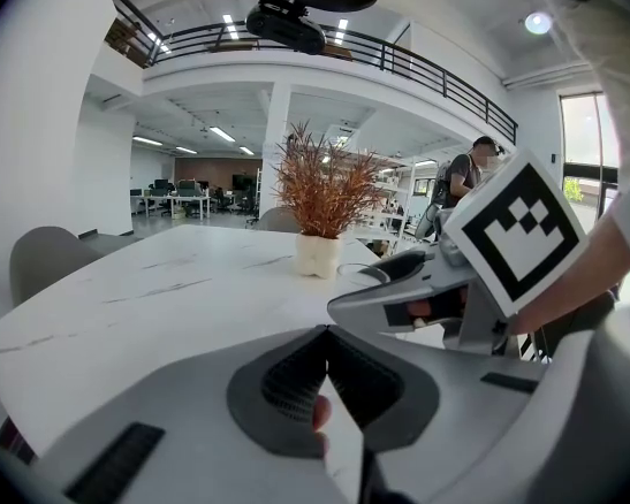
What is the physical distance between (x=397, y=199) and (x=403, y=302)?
2.969m

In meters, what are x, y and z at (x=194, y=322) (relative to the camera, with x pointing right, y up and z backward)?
(-0.147, -0.088, -0.184)

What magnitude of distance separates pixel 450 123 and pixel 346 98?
1.773 metres

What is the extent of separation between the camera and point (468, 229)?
0.242ft

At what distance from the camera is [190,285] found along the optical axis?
9.78 inches

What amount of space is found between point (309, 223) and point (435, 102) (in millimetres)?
3161

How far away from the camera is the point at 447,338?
0.104 m

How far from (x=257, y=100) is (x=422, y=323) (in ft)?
12.072

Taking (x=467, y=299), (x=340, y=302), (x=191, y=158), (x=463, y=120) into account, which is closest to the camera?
(x=467, y=299)

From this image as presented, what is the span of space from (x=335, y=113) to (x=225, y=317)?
3659 mm

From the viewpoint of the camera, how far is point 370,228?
9.159 feet

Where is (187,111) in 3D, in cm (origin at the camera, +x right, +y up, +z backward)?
(-274.4, 288.7, -252.9)

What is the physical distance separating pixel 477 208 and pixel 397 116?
3165 millimetres

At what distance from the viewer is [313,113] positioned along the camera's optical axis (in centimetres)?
275.9

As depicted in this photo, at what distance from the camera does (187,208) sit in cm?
416.2

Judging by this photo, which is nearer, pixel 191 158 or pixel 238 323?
pixel 238 323

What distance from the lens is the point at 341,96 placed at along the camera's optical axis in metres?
1.857

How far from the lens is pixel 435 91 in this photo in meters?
1.639

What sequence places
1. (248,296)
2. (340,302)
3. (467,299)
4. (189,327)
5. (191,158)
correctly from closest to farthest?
(467,299), (340,302), (189,327), (248,296), (191,158)

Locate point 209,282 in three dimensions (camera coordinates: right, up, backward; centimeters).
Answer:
(-17.7, -5.3, -26.8)

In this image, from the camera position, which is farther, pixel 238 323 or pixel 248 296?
pixel 248 296

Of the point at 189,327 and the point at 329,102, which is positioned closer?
the point at 189,327

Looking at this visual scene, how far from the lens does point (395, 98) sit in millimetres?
1761
